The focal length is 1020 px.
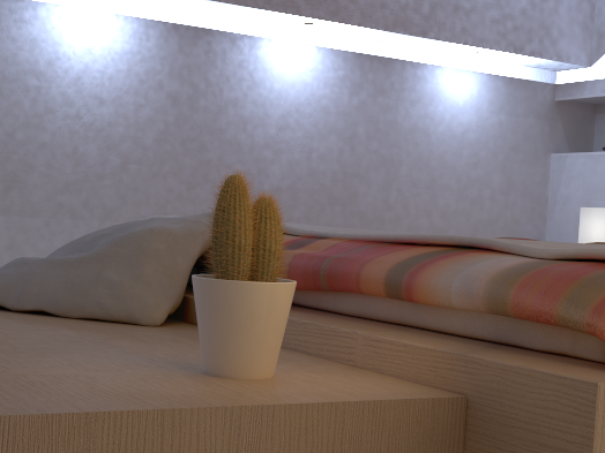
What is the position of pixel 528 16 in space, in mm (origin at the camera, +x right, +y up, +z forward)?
(1059, 988, 4937)

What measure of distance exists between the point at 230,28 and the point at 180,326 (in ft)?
8.53

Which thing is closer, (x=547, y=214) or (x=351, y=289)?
(x=351, y=289)

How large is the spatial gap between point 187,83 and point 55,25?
60 centimetres

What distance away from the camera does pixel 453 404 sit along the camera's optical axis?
1.32 m

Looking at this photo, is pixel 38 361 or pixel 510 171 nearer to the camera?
pixel 38 361

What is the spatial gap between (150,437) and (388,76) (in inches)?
151

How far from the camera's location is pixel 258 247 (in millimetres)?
1389

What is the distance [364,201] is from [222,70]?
3.03ft

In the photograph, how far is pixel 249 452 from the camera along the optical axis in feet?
3.81

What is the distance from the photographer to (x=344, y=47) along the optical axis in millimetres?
4650

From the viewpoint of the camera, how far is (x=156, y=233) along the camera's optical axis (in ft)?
6.67

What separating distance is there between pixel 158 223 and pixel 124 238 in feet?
0.33

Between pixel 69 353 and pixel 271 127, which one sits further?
pixel 271 127

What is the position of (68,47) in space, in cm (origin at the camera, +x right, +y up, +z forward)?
(-91, 70, 395)

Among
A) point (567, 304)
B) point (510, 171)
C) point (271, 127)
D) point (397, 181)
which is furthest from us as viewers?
point (510, 171)

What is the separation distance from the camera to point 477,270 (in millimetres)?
1496

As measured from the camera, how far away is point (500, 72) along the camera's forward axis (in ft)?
16.9

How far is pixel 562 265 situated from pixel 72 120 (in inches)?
113

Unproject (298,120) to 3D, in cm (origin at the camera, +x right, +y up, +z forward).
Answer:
(-2, 47, 453)

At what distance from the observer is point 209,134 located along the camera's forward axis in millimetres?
4297

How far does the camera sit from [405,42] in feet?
15.5

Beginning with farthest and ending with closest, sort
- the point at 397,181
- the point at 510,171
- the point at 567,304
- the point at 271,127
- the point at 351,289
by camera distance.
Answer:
1. the point at 510,171
2. the point at 397,181
3. the point at 271,127
4. the point at 351,289
5. the point at 567,304
